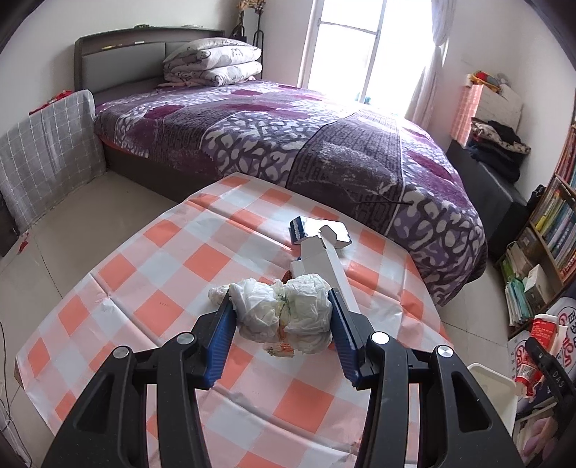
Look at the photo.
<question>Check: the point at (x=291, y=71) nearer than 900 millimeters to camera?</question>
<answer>no</answer>
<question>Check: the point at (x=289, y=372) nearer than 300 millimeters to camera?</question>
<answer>yes</answer>
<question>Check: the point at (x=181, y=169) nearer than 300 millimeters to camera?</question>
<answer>no</answer>
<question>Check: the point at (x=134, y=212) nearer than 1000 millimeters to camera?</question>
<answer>yes</answer>
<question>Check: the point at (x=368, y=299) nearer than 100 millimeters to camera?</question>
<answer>no</answer>
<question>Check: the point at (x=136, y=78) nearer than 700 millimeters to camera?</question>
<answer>no</answer>
